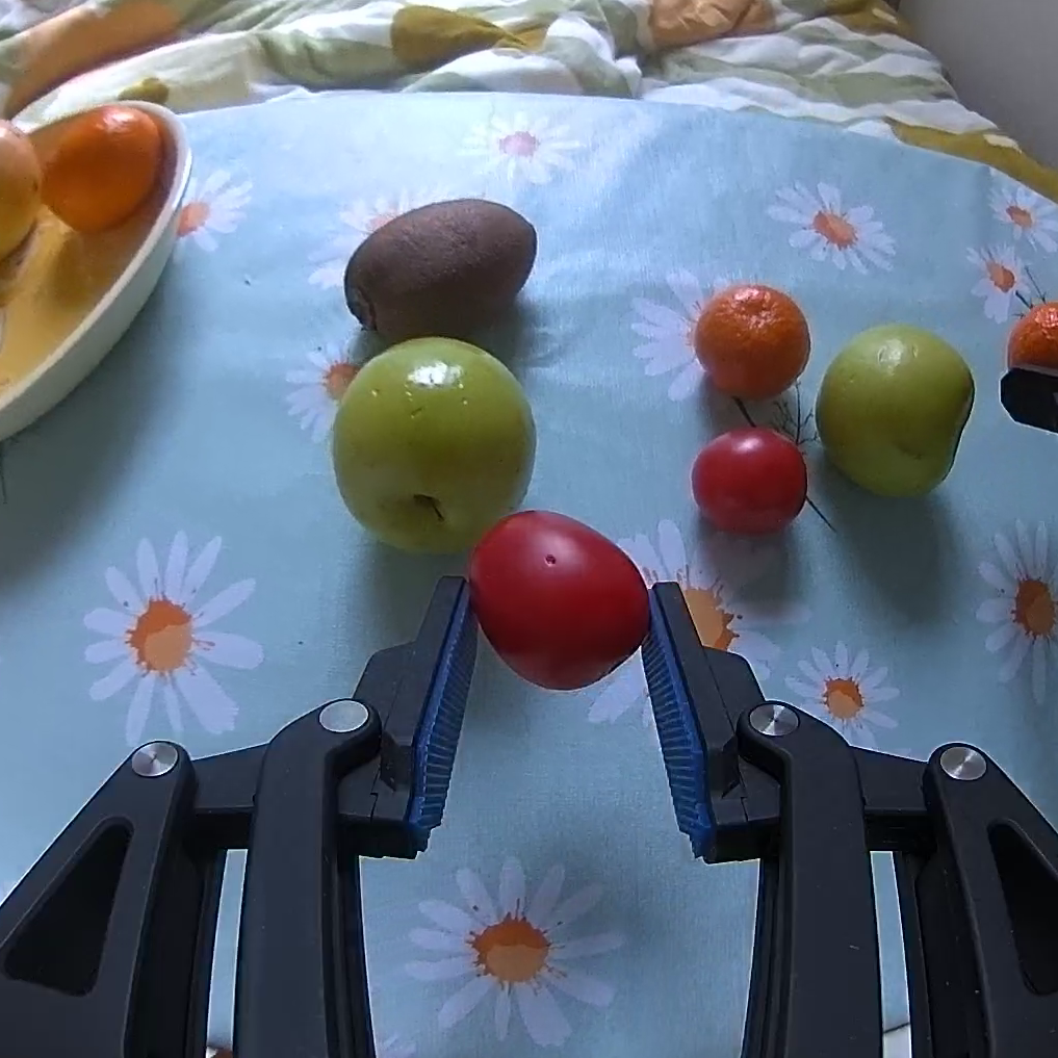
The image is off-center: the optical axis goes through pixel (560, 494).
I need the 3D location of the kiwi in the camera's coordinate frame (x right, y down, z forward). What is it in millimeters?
(-36, -50, 186)

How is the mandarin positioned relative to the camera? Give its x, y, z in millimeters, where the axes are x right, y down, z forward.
(57, -29, 186)

